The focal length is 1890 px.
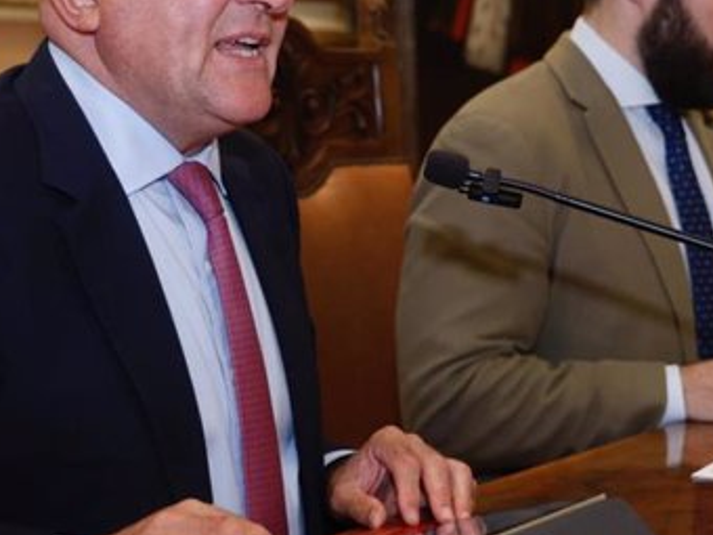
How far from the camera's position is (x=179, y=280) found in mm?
2040

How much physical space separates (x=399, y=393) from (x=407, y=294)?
157 mm

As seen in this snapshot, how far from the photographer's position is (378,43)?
311 cm

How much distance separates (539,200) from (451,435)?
1.28ft

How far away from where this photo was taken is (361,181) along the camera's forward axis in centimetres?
297

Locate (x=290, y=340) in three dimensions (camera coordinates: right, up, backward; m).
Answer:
(-0.08, -0.08, -2.19)

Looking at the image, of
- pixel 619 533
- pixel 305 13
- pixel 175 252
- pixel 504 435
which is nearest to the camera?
pixel 619 533

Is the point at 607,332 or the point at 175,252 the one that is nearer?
the point at 175,252

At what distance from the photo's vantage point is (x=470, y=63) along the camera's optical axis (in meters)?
4.35

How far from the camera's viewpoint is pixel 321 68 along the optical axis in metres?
3.01

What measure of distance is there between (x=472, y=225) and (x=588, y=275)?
22 cm

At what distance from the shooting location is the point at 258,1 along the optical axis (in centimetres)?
210

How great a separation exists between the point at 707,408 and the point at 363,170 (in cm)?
75

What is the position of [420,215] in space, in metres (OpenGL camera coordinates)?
(0.10, 0.08, -2.83)

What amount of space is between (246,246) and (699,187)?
3.76 ft

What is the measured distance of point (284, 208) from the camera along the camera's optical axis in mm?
2359

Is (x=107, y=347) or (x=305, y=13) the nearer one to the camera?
(x=107, y=347)

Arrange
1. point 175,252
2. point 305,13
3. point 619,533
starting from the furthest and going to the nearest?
point 305,13, point 175,252, point 619,533

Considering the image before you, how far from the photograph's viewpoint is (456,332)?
2.72 m

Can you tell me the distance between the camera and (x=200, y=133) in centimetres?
211

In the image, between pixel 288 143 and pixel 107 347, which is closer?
pixel 107 347

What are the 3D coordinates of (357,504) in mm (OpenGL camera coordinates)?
(1, -243, -1951)

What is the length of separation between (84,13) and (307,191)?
2.84ft
